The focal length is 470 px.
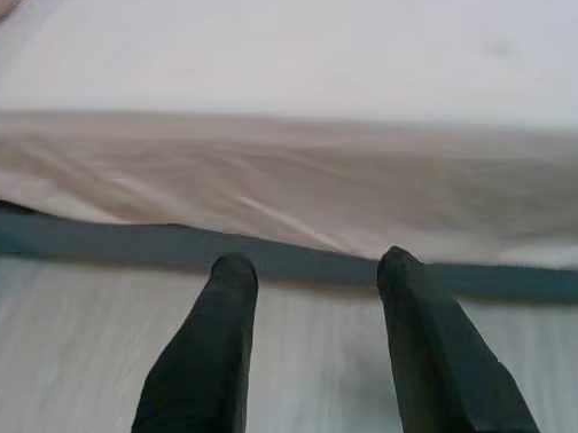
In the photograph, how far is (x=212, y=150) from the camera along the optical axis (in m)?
0.473

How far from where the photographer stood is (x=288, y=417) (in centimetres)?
70.5

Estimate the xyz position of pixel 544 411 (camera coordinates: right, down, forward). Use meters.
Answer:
(0.360, 0.276, 0.678)

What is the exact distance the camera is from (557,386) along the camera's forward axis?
695 millimetres

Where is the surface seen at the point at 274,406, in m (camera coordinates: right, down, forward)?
(-0.022, 0.283, 0.713)

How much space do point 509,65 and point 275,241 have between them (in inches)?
12.67

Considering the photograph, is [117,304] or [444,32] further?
[117,304]

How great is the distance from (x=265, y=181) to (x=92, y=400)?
49.5cm

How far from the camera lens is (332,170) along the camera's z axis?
1.540ft

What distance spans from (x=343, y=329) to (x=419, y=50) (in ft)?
1.512

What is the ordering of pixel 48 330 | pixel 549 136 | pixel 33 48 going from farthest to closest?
pixel 48 330, pixel 33 48, pixel 549 136

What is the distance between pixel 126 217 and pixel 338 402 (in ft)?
1.350

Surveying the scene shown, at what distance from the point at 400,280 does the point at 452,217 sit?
44.9cm

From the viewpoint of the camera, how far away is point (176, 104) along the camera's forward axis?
0.450 m

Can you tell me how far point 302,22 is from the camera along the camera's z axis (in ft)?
1.606

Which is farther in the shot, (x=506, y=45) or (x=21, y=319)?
(x=21, y=319)

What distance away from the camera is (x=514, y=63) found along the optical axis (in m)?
0.441

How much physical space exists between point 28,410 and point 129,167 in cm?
49.0

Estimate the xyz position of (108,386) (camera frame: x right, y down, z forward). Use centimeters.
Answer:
(-28.7, 27.0, 74.9)

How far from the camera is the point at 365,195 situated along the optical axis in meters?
0.494

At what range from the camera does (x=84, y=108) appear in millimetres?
461

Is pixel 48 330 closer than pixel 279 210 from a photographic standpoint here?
No

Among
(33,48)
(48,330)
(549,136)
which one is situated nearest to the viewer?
(549,136)
